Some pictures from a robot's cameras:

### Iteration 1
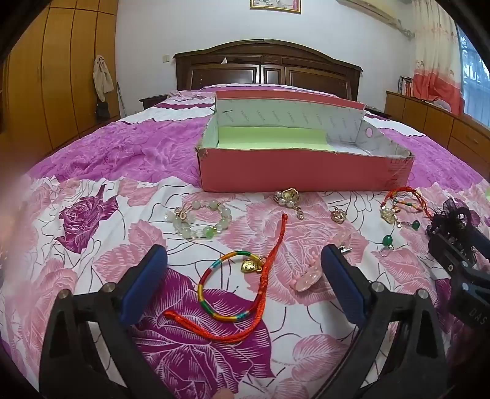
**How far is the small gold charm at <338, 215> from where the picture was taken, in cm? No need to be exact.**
about 16cm


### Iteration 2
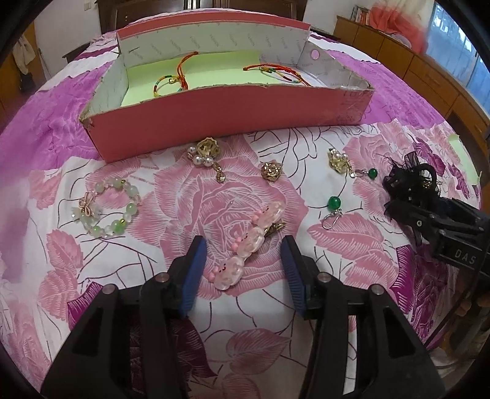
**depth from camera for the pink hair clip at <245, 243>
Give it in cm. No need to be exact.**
about 10cm

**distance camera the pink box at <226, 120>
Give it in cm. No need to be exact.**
about 12cm

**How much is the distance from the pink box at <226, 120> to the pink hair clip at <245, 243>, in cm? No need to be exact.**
about 8cm

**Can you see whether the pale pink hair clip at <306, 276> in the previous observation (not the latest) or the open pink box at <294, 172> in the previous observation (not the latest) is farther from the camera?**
the open pink box

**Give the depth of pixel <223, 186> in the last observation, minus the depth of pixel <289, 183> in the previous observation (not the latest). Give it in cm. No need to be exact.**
-5cm


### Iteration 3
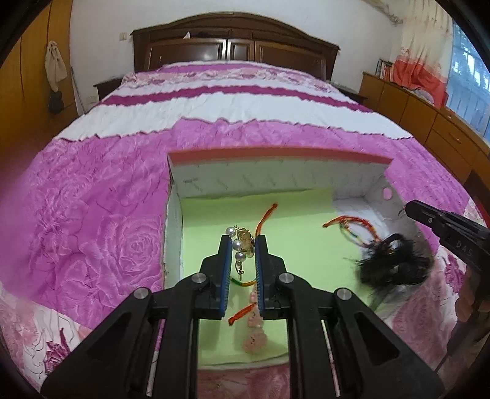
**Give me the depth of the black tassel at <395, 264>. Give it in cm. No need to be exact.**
about 13cm

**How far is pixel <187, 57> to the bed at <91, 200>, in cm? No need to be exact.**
about 163cm

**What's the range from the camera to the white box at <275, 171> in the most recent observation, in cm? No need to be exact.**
about 19cm

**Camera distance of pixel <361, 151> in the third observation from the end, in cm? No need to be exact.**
about 28cm

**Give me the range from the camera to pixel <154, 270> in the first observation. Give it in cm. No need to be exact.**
about 9cm

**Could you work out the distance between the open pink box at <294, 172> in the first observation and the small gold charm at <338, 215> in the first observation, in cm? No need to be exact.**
about 6cm

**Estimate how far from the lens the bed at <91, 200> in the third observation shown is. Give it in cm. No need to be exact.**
about 18cm

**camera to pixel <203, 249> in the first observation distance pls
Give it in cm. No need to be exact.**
about 13cm

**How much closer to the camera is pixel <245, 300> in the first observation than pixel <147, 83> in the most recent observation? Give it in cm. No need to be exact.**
72cm

